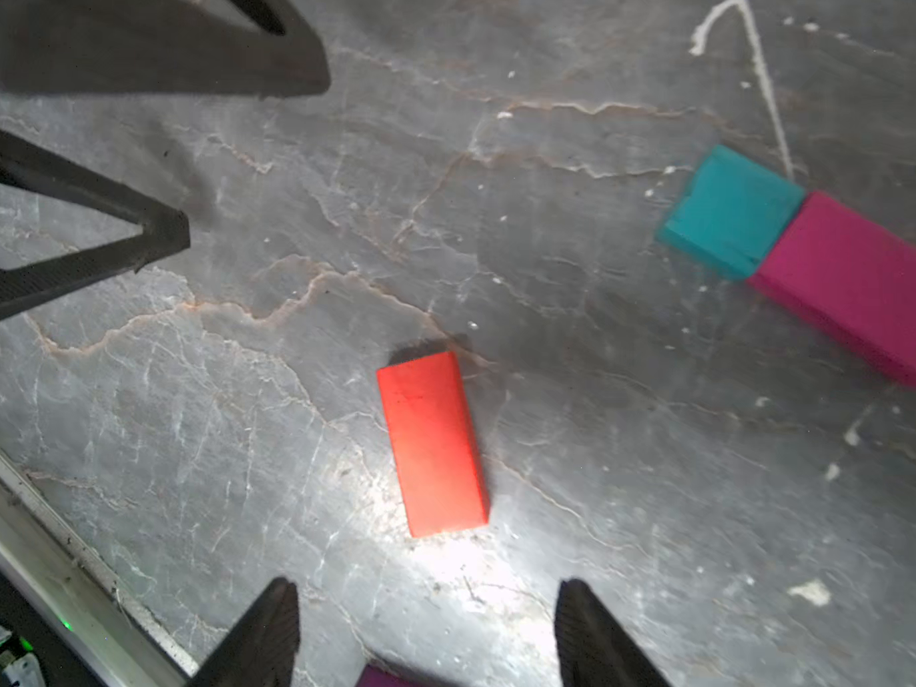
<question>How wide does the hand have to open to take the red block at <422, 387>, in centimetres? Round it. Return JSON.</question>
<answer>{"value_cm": 3}</answer>
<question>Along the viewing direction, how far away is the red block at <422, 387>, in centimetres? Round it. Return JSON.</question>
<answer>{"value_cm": 16}</answer>
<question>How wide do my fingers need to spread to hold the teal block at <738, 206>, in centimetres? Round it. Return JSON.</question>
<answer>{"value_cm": 3}</answer>
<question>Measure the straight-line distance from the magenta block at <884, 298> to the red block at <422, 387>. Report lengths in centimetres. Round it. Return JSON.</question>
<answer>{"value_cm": 15}</answer>
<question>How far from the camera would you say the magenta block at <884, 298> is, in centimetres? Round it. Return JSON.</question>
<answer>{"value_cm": 14}</answer>
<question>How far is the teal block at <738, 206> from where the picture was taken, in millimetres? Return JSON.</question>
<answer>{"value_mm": 144}</answer>
